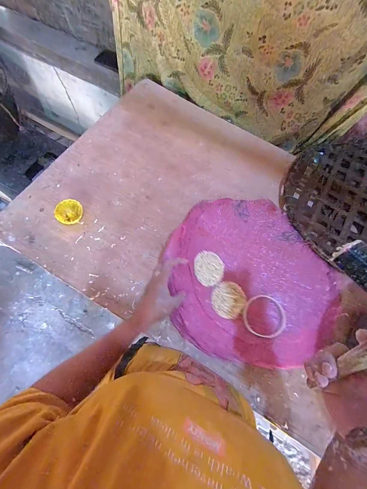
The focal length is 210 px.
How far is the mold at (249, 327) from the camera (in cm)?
47.8
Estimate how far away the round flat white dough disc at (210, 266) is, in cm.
49.8
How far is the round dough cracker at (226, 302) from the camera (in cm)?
48.4
